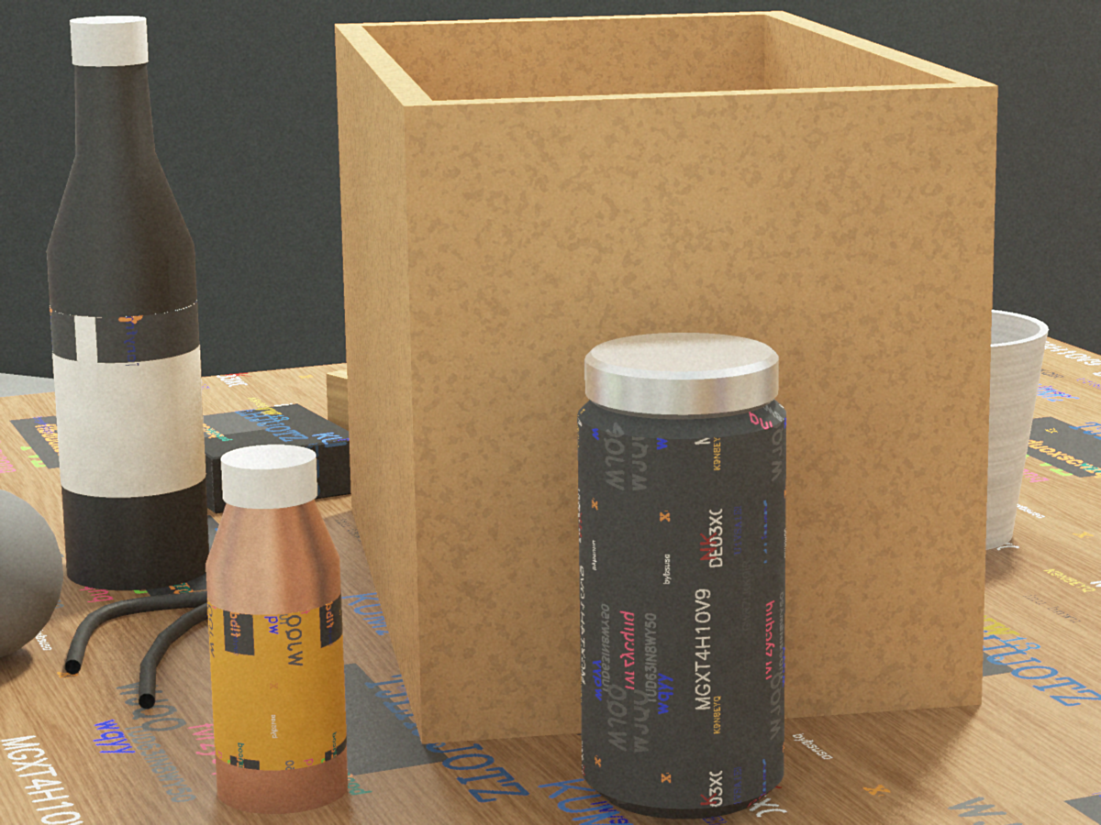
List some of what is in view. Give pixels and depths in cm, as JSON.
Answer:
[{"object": "jar", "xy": [682, 573], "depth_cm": 79.5}]

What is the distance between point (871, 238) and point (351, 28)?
319mm

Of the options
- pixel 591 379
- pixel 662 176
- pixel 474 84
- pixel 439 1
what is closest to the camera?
pixel 591 379

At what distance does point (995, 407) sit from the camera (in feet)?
3.529

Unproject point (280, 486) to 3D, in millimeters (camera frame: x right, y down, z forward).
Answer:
(-85, 23, 811)

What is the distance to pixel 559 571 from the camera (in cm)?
88.1

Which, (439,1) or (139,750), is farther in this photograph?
(439,1)

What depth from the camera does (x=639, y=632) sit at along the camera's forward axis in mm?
803

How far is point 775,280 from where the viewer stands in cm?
86.9

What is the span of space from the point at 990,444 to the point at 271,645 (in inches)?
15.17

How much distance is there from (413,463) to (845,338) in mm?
153

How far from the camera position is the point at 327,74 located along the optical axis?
4757mm

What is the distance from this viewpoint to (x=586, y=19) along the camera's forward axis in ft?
3.707

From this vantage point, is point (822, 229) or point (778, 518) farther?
point (822, 229)

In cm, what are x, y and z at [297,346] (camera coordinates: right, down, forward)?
(-48.2, -12.5, 491.9)

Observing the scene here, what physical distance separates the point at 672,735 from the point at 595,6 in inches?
148.26

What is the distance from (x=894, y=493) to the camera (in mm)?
894

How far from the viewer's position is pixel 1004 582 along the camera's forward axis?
3.464 feet
